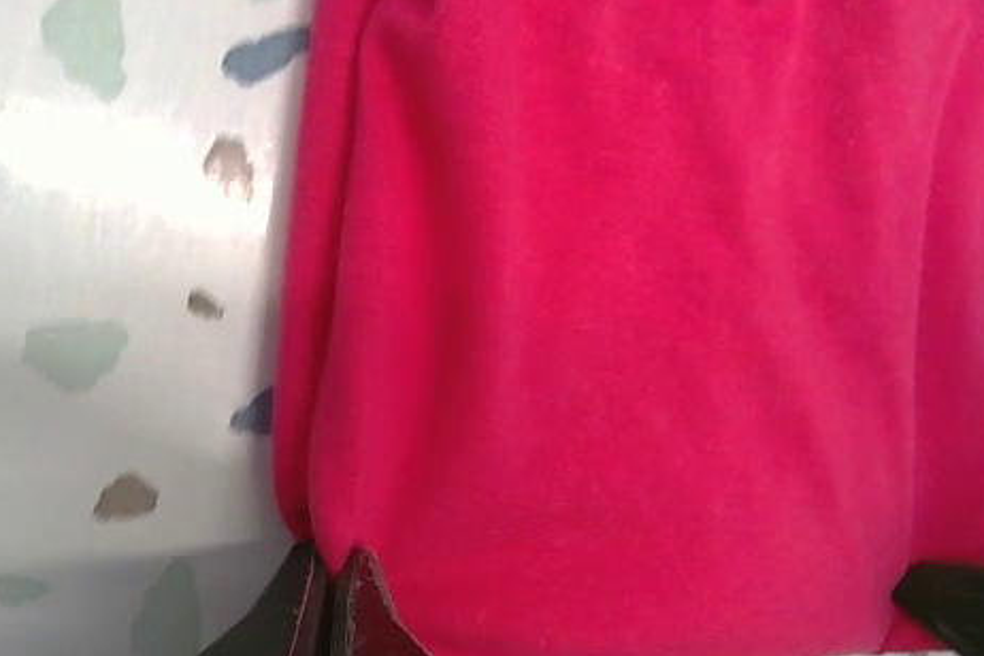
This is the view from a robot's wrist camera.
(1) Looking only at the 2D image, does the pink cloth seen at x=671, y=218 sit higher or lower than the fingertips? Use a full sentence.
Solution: In the 2D image, the pink cloth seen at x=671, y=218 appears higher than the fingertips.
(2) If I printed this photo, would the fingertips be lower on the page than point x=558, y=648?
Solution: No.
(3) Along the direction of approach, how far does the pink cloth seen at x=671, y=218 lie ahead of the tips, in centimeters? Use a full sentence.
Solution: Only counting the approach direction, the pink cloth seen at x=671, y=218 is forward of the fingertip plane by 6.8 cm.
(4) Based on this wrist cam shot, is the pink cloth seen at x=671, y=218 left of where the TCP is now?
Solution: No
